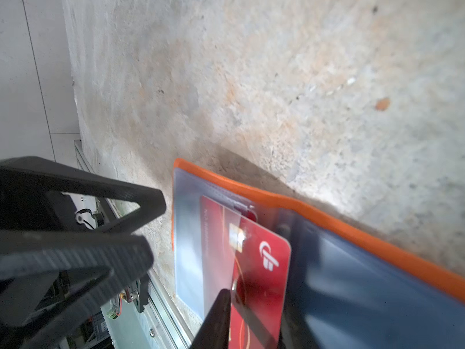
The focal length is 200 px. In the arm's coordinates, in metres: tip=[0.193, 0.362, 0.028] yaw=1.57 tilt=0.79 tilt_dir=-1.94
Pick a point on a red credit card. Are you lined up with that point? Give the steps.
Red credit card: pixel (261, 251)
Spot straight below the gripper: (247, 300)
Offset right in the picture ≈ 0.012 m
Offset up in the picture ≈ 0.031 m
Picture right, in the arm's axes = (cos(yaw), sin(yaw)) = (cos(1.57), sin(1.57)) = (0.001, 1.000)
Picture up, in the arm's axes = (-sin(yaw), cos(yaw)) = (-1.000, 0.001)
Move = offset right · picture right + offset up · picture up = 0.012 · (0.001, 1.000) + 0.031 · (-1.000, 0.001) = (-0.031, 0.012) m
Goal = tip + move = (0.193, 0.362) + (-0.031, 0.012) = (0.162, 0.374) m
Distance to move = √((-0.031)² + 0.012²) = 0.033 m
Lined up (within 0.02 m)? 0.033 ≥ 0.02, so no
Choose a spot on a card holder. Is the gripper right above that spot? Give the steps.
Card holder: pixel (341, 226)
Spot straight below the gripper: (247, 300)
Offset right in the picture ≈ 0.035 m
Offset up in the picture ≈ 0.041 m
Picture right, in the arm's axes = (cos(yaw), sin(yaw)) = (cos(1.57), sin(1.57)) = (0.001, 1.000)
Picture up, in the arm's axes = (-sin(yaw), cos(yaw)) = (-1.000, 0.001)
Move = offset right · picture right + offset up · picture up = 0.035 · (0.001, 1.000) + 0.041 · (-1.000, 0.001) = (-0.041, 0.035) m
Goal = tip + move = (0.193, 0.362) + (-0.041, 0.035) = (0.152, 0.397) m
Distance to move = √((-0.041)² + 0.035²) = 0.054 m
Lined up (within 0.02 m)? 0.054 ≥ 0.02, so no
